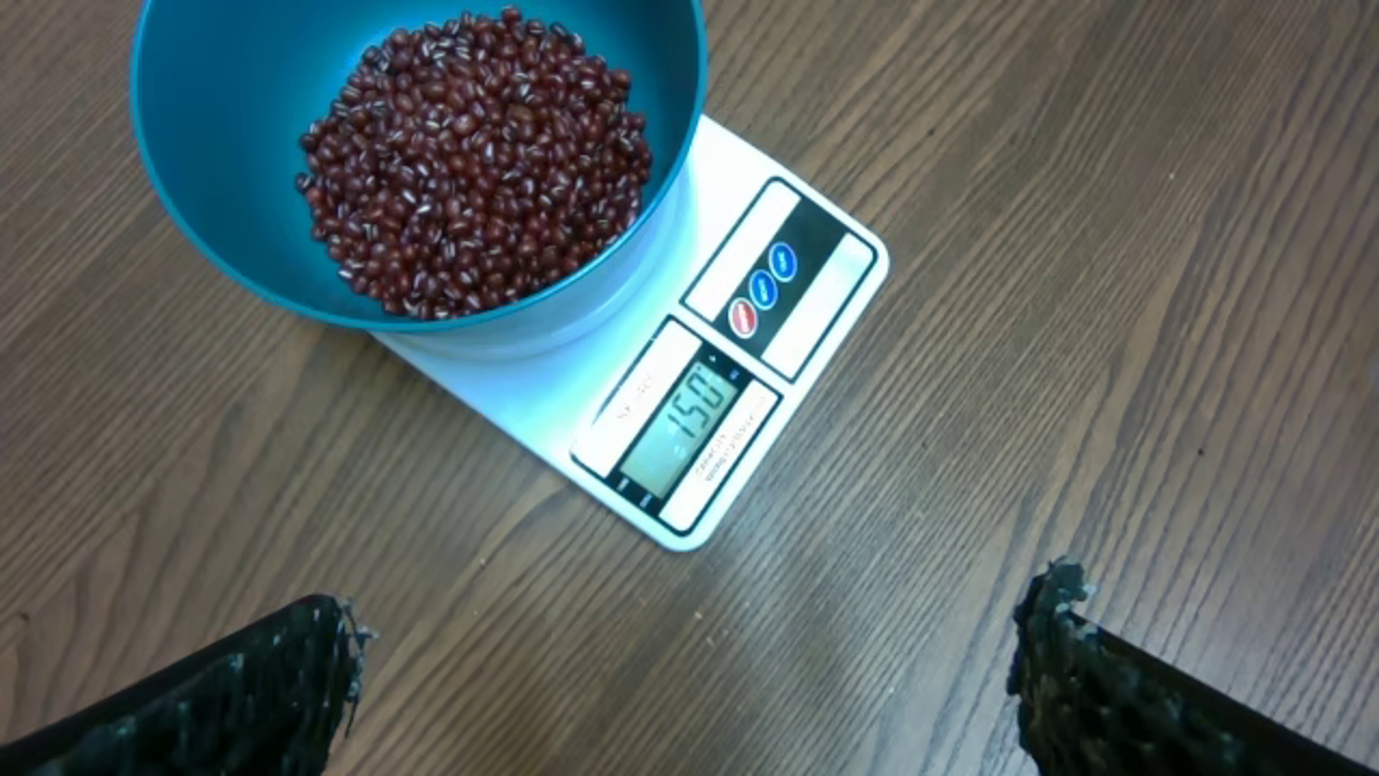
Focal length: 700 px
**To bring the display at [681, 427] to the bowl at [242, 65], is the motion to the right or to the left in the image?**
left

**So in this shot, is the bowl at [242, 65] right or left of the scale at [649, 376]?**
left

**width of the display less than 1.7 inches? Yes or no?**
Yes.

